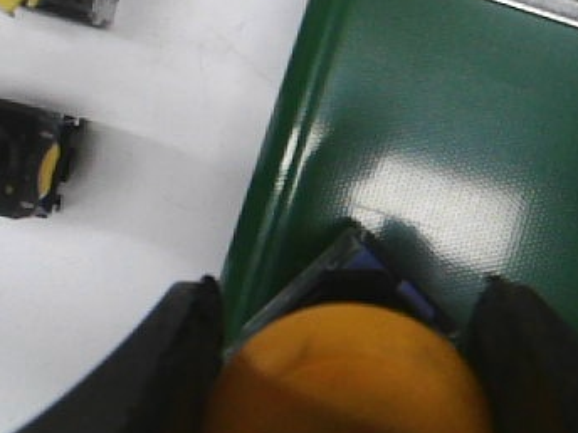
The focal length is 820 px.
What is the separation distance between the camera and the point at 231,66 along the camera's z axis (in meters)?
0.25

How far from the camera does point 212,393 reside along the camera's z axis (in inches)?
4.63

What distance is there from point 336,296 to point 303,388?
0.05 m

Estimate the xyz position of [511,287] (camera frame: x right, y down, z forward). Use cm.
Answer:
(3.4, 1.1, 12.4)

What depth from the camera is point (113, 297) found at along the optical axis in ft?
0.83

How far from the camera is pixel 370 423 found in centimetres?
10.8

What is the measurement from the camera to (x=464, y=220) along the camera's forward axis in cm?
18.0

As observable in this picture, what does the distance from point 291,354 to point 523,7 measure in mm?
103

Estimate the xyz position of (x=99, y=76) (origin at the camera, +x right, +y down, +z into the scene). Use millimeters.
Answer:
(-56, -42, 249)

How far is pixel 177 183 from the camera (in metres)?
0.25

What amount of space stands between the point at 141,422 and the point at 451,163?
0.354ft

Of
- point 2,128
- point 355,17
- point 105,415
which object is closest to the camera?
point 105,415

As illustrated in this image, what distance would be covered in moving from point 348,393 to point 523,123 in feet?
0.30

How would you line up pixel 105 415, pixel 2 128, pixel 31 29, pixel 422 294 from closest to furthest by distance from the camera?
1. pixel 105 415
2. pixel 422 294
3. pixel 2 128
4. pixel 31 29

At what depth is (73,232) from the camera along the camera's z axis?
0.828 feet

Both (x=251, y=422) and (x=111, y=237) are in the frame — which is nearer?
(x=251, y=422)

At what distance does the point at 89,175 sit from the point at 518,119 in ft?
0.43

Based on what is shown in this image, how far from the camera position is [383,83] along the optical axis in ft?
0.58

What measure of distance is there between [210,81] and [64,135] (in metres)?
0.05

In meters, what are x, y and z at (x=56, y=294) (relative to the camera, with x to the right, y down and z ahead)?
(-0.069, 0.023, 0.253)

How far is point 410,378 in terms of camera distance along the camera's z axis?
10.8 centimetres

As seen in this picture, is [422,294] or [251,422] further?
[422,294]

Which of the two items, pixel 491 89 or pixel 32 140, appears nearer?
pixel 491 89
